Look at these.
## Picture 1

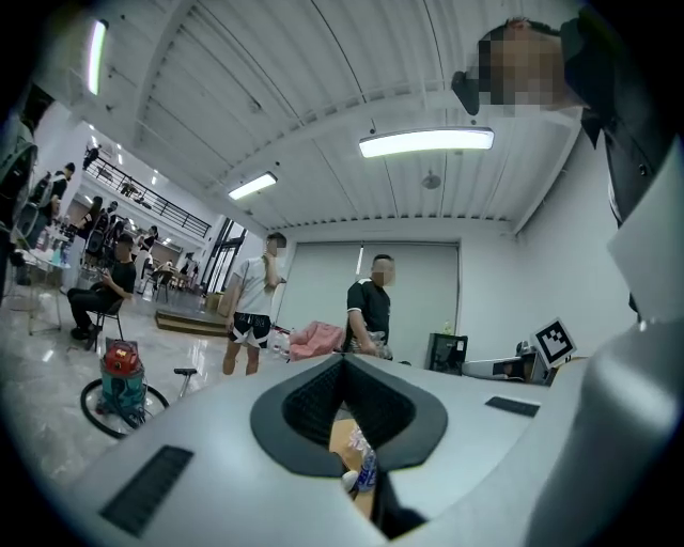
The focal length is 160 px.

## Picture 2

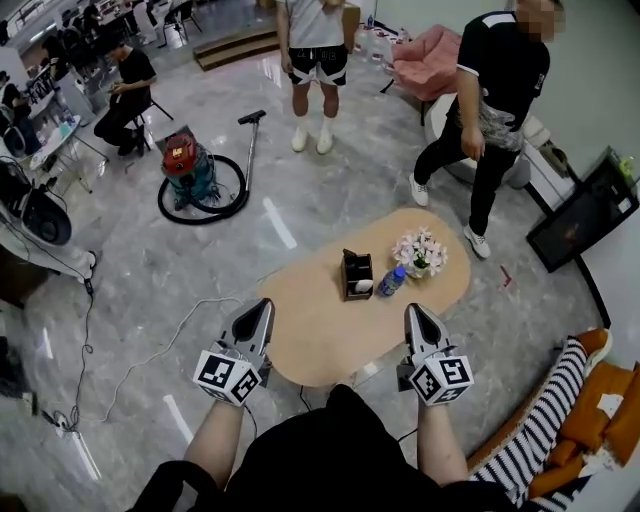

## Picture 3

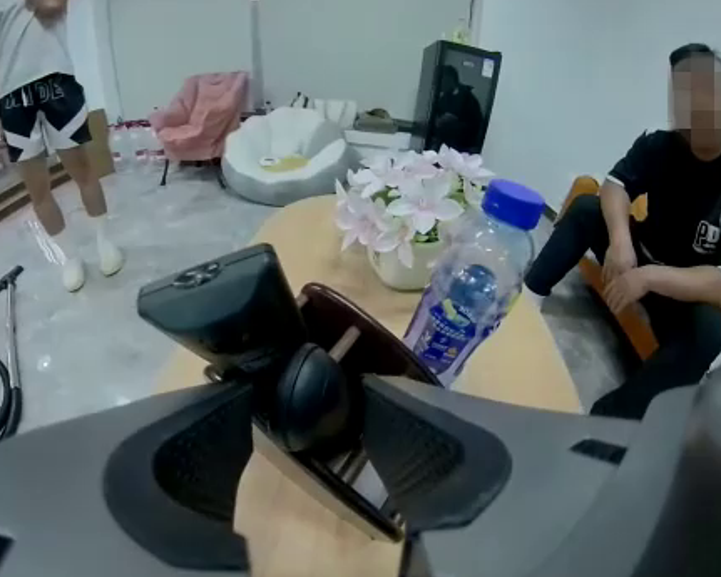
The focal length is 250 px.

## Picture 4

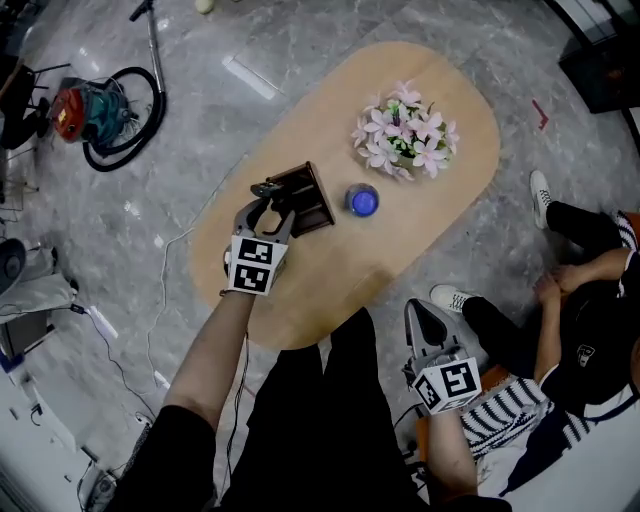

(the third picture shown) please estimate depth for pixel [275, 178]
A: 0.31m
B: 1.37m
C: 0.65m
B
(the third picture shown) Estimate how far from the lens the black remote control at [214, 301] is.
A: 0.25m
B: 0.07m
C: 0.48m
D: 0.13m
B
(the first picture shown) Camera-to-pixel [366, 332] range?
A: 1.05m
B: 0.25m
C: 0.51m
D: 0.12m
A
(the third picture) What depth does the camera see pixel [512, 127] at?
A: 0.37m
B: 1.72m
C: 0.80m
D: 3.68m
B
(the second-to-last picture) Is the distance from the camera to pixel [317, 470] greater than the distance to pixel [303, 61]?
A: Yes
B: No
B
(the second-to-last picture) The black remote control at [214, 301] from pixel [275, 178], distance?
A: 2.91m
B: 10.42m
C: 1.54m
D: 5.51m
C
